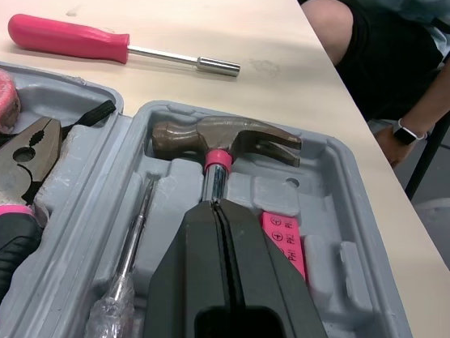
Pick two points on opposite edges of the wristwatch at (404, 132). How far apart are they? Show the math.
True size ≈ 7.0 cm
Edges: (393, 126), (417, 140)
Apparent size = √((417 - 393)² + (140 - 126)²) = 28 px
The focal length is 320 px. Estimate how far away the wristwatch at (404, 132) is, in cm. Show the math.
Distance = focal length · true size / apparent size = 320 · 7.0 / 28 = 80.0 cm
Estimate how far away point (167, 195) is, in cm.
13.1
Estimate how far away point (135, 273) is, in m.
0.111
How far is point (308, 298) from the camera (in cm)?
6.0
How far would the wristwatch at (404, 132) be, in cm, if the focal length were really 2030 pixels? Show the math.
Distance = focal length · true size / apparent size = 2030 · 7.0 / 28 = 507.5 cm
